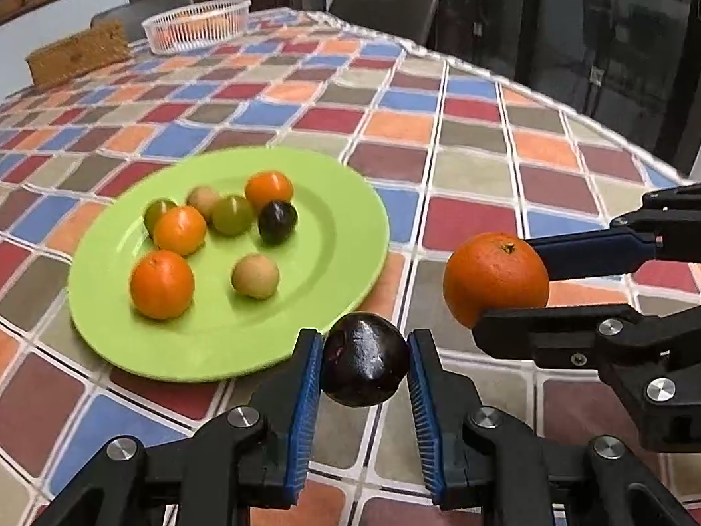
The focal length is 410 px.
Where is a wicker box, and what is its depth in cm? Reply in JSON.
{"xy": [80, 55], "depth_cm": 70.5}
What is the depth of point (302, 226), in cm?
28.2
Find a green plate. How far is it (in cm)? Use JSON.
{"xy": [329, 271], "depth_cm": 23.8}
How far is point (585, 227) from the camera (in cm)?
28.9
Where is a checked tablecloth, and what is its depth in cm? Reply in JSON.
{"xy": [502, 158], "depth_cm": 36.7}
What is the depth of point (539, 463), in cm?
6.4
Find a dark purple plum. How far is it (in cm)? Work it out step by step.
Pixel: (366, 359)
Endpoints: (362, 407), (370, 313)
Apparent span = √((370 - 362)² + (407 - 313)²) = 94 px
Physical span ≈ 2.8 cm
Distance from the camera = focal length × physical span / apparent span = 410 × 2.8 / 94 = 12.2 cm
